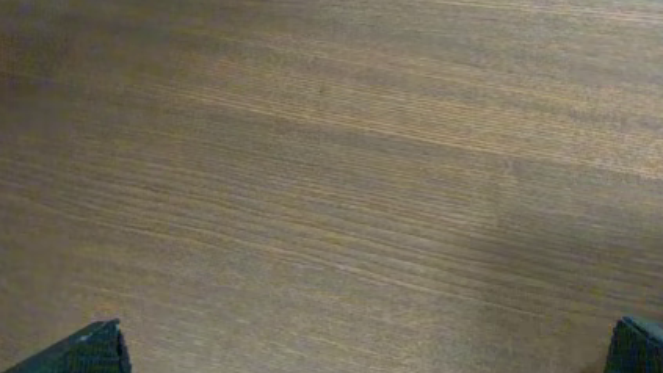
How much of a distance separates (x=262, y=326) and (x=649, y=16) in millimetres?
366

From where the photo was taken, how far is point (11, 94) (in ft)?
1.46

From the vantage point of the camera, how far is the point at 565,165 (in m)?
0.34

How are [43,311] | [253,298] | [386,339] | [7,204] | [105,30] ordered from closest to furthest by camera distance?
[386,339] < [253,298] < [43,311] < [7,204] < [105,30]

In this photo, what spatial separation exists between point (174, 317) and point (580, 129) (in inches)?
12.40

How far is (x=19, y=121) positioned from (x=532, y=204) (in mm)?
410

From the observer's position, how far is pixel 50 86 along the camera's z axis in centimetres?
43.9

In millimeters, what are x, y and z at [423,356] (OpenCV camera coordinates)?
(60, 109, 327)

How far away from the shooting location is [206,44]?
1.396 feet

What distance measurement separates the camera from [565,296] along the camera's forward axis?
0.32 m

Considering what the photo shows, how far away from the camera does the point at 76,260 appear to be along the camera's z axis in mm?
389

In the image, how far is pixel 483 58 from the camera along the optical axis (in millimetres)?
378

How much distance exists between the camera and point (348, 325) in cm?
34.2

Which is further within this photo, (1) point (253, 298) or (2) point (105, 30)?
(2) point (105, 30)

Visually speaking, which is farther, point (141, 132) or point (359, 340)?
point (141, 132)

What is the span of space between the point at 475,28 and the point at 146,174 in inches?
10.95

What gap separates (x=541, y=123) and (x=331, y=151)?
0.507ft

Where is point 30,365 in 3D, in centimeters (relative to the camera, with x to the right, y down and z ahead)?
(-4.4, 2.6, 7.8)

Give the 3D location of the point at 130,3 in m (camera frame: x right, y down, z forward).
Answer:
(-0.174, -0.160, 0.451)

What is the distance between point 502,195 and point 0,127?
0.40 metres

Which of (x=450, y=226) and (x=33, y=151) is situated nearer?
(x=450, y=226)

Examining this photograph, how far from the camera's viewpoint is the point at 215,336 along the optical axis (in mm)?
355

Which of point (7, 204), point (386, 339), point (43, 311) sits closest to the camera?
point (386, 339)
